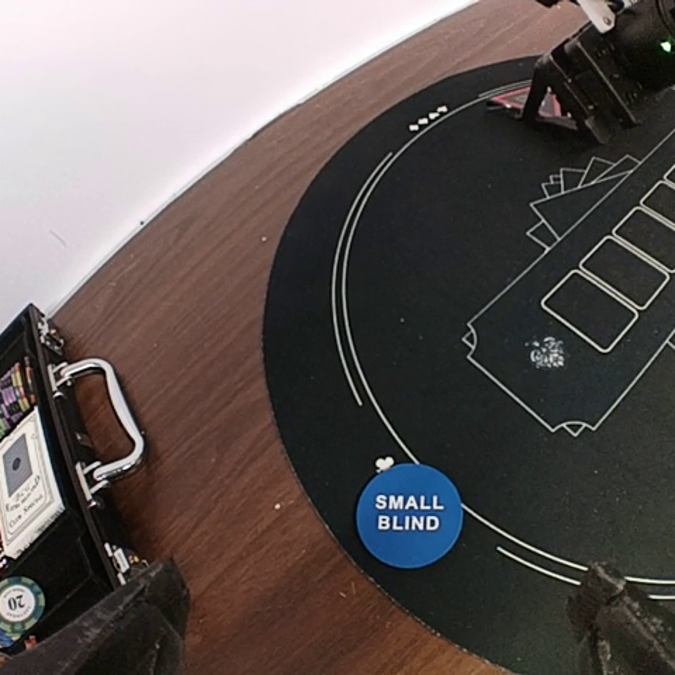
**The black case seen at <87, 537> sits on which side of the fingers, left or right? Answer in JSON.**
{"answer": "left"}

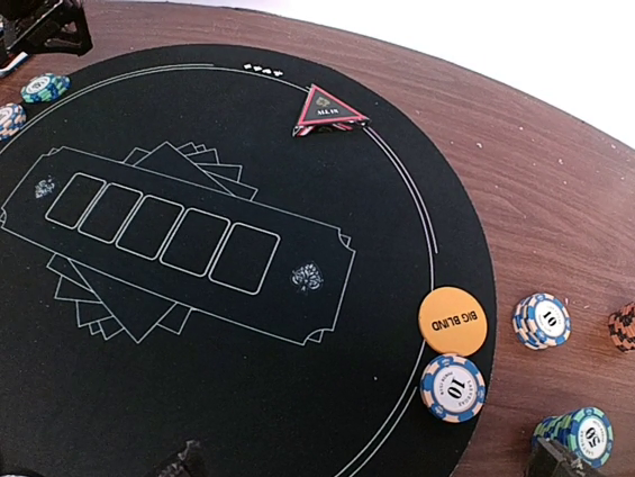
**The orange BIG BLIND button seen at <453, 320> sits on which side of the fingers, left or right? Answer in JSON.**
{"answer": "right"}

